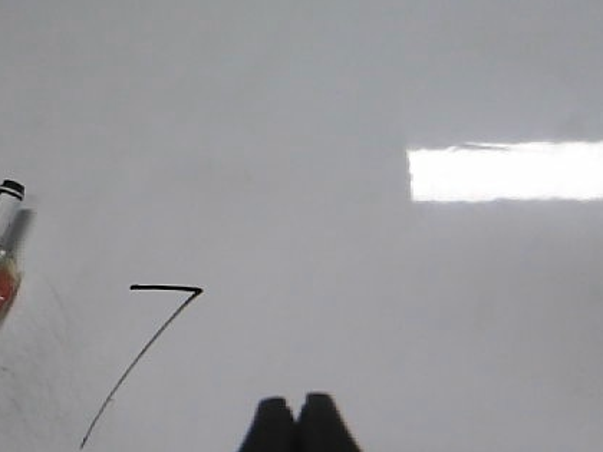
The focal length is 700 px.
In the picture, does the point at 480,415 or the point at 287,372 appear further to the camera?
the point at 287,372

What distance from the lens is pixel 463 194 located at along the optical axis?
367mm

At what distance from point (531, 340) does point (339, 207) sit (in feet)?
0.404

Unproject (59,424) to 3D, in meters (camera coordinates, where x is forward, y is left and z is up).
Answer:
(0.383, 0.133, -0.109)

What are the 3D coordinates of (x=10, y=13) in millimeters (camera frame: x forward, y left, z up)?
(549, 223, 162)

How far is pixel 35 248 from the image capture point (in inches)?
17.46

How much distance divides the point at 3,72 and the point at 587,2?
397 mm

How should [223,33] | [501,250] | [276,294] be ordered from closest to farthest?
[501,250] → [276,294] → [223,33]

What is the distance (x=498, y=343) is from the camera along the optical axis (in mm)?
329

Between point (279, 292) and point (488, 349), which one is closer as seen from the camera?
point (488, 349)

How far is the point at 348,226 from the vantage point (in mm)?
380

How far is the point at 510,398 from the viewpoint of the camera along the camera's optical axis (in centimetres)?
31.7

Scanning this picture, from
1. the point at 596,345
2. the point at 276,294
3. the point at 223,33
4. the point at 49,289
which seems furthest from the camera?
the point at 223,33

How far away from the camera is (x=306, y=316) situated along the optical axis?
0.365 metres

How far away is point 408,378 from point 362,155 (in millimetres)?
129

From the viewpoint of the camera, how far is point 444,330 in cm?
33.9

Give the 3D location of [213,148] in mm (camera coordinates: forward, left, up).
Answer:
(432, 54, 47)

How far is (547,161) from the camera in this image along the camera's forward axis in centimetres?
36.1

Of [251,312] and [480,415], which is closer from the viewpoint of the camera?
[480,415]

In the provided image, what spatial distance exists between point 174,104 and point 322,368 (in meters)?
0.207

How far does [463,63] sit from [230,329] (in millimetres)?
197

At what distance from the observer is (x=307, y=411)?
106 mm

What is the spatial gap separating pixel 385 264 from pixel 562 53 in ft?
0.491
